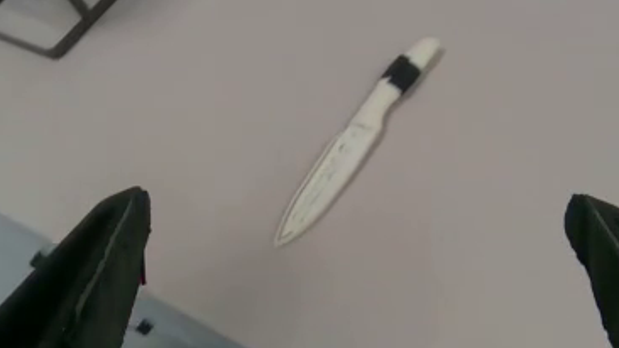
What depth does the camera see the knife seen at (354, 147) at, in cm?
39.7 cm

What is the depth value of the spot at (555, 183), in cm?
36.6 cm

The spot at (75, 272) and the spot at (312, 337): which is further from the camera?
the spot at (312, 337)

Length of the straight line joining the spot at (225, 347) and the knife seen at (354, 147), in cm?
16.3 cm

